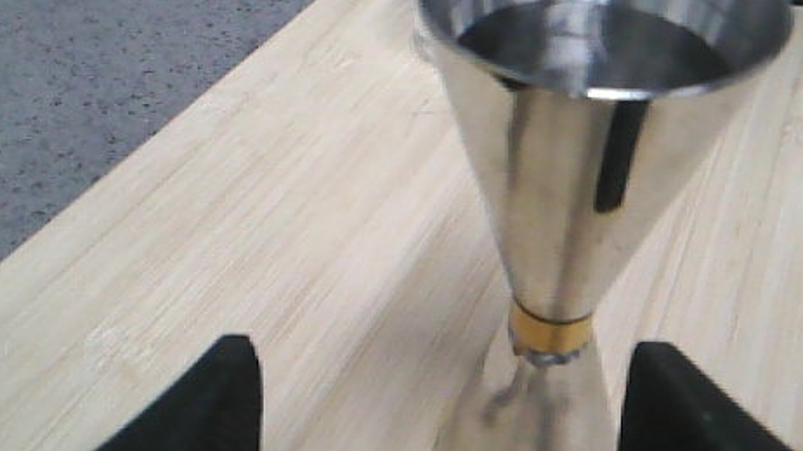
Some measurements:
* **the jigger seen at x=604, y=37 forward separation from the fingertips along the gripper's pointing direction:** 0.029 metres
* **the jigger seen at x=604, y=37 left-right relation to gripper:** right
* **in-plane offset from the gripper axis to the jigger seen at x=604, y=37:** right 0.024 metres and up 0.043 metres
